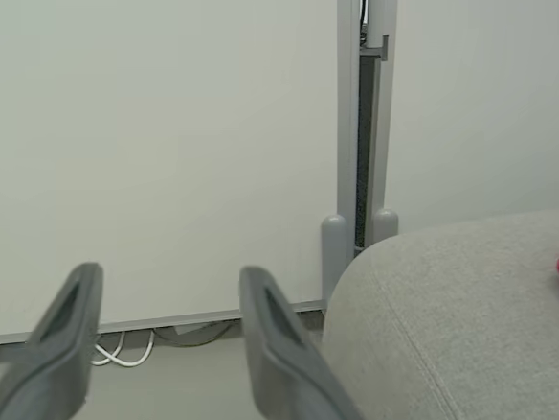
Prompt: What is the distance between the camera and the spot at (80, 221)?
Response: 72.8 centimetres from the camera.

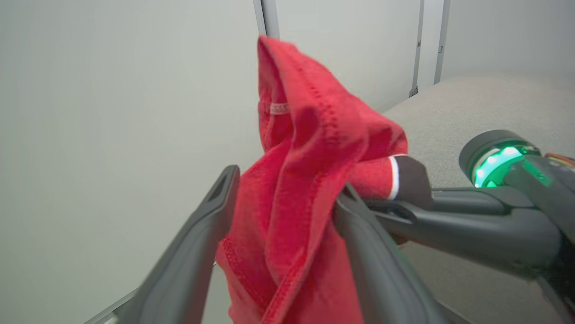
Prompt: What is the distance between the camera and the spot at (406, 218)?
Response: 9.5 centimetres from the camera.

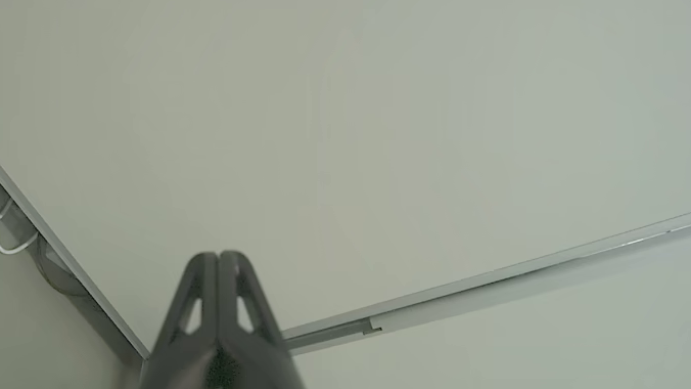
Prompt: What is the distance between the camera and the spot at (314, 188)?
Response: 76.0 centimetres from the camera.

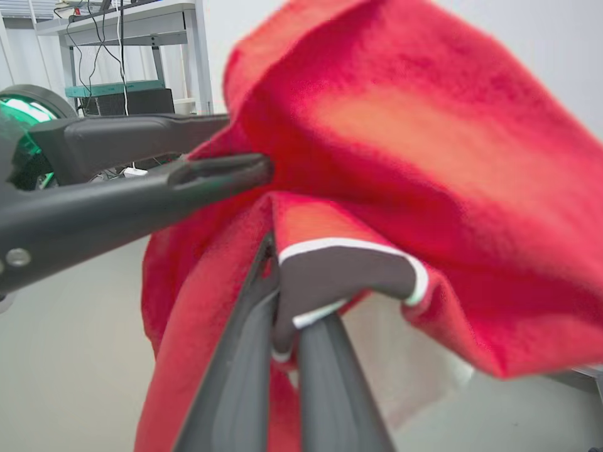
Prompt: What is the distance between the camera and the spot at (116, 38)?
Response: 107.6 centimetres from the camera.

